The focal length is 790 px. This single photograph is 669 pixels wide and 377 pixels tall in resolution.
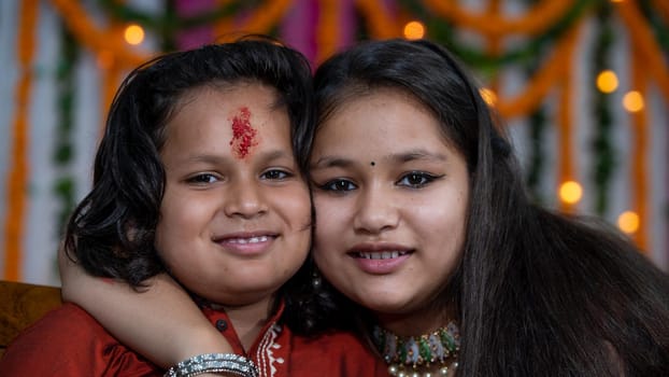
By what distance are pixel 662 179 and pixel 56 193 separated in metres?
2.80

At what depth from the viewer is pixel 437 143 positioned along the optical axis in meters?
1.64

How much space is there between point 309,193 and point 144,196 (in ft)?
1.09

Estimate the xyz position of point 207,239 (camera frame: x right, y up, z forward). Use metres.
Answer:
(-0.24, -0.10, 1.51)

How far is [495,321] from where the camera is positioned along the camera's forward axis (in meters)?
1.60

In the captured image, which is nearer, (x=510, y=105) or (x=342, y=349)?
(x=342, y=349)

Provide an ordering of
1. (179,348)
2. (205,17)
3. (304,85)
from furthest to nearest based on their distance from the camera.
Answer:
(205,17), (304,85), (179,348)

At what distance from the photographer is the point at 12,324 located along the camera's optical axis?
1570 mm

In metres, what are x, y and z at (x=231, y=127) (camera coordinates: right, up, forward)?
(-0.20, 0.12, 1.54)

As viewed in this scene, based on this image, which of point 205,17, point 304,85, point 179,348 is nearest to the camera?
point 179,348

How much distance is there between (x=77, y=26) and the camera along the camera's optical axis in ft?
11.5

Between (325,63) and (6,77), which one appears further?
(6,77)

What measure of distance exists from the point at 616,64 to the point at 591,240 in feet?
7.13

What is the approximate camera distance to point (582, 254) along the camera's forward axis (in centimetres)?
173

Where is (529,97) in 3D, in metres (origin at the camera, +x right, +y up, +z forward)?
(0.88, 0.41, 3.59)

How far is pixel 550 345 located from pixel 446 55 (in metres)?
0.68

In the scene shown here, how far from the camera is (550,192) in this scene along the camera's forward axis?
12.1 ft

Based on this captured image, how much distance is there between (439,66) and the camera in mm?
1743

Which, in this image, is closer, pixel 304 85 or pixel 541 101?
pixel 304 85

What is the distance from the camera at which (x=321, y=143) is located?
165cm

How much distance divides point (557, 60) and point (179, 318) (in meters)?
2.63

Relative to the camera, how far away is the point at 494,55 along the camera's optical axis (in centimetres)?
357

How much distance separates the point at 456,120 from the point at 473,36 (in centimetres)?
205
